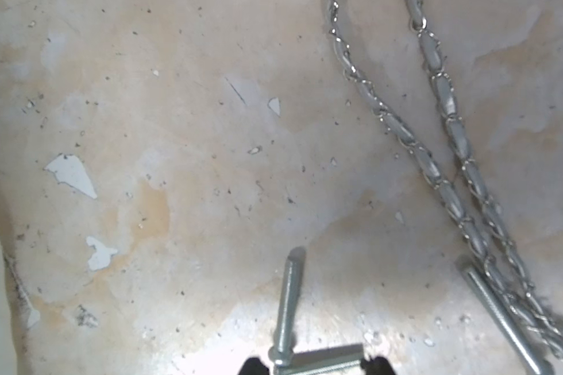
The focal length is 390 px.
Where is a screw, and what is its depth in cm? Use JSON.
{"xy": [293, 266], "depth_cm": 13.4}
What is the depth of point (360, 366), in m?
0.133
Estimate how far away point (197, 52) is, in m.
0.134
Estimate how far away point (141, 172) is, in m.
0.138
